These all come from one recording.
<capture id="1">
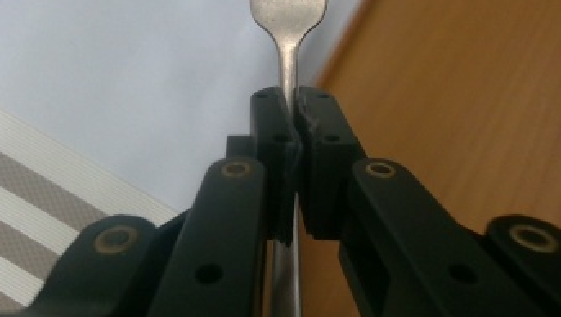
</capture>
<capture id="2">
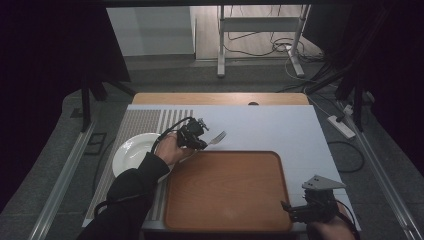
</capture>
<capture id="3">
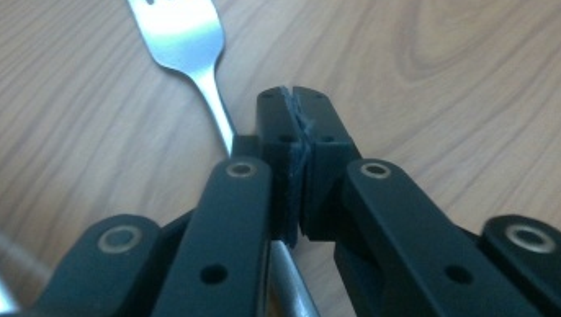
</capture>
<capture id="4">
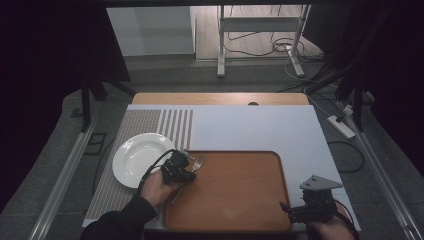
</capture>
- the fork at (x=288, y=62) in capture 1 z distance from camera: 111 mm.
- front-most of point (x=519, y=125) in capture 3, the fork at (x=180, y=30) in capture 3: The fork at (x=180, y=30) in capture 3.
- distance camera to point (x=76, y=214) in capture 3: 95 mm.
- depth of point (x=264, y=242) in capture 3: 61 mm.
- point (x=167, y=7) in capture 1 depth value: 144 mm.
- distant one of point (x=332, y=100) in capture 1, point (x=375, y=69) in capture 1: Point (x=375, y=69) in capture 1.
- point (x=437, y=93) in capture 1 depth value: 143 mm.
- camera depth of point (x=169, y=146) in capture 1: 141 mm.
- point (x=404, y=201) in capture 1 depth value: 70 mm.
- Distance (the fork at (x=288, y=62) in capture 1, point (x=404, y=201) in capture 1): 60 mm.
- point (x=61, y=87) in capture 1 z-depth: 139 mm.
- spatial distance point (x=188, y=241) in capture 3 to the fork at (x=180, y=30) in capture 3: 71 mm.
